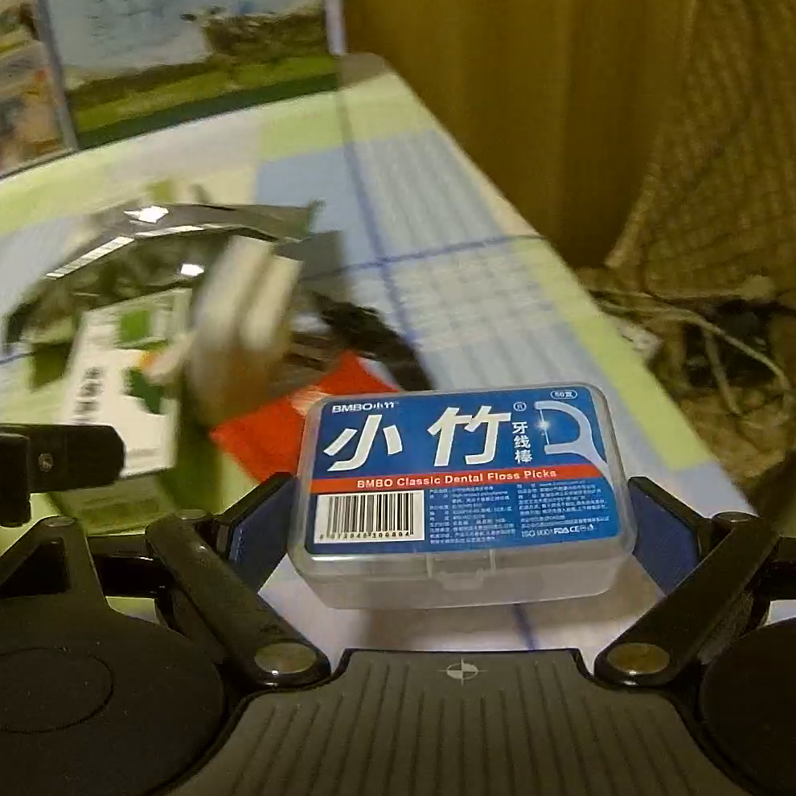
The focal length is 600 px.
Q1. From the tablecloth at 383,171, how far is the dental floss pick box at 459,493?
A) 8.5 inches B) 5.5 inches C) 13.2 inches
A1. C

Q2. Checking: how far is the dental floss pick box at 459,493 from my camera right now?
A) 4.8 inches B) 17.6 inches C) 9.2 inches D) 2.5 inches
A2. A

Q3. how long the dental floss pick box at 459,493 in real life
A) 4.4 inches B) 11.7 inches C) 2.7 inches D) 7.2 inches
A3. C

